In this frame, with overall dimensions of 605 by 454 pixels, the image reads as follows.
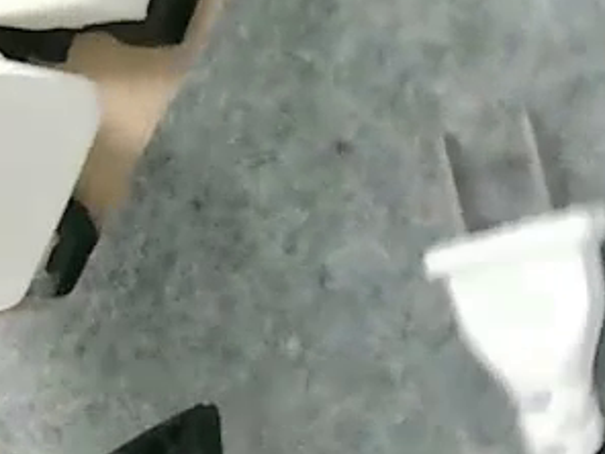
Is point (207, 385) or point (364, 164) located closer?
point (364, 164)

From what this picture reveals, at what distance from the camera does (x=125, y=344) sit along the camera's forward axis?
18.0cm

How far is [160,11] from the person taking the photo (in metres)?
0.164

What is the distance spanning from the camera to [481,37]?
140 millimetres

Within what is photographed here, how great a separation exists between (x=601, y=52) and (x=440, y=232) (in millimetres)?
35

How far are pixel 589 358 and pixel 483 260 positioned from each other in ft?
0.068

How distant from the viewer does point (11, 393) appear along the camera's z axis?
0.644 feet

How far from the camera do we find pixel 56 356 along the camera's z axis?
189 mm

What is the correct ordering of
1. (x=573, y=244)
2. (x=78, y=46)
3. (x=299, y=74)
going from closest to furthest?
(x=573, y=244), (x=299, y=74), (x=78, y=46)

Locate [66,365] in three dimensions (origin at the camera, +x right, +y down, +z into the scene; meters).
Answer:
(-0.049, 0.028, 0.188)

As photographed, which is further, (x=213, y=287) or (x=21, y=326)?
(x=21, y=326)

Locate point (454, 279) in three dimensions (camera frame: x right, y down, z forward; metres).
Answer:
(0.024, 0.008, 0.143)

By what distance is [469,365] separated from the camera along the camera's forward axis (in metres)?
0.146

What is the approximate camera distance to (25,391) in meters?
0.194

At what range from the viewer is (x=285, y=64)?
0.156 metres

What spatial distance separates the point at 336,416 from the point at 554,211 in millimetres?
51

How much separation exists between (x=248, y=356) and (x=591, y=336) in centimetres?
6.1

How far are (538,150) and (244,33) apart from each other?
5.4 cm

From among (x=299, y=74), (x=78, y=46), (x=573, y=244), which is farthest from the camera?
(x=78, y=46)

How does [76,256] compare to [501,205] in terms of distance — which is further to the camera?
[76,256]

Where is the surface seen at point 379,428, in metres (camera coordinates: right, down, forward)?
(0.013, 0.034, 0.155)

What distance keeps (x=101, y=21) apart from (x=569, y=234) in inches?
3.57

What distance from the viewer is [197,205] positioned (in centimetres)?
16.8
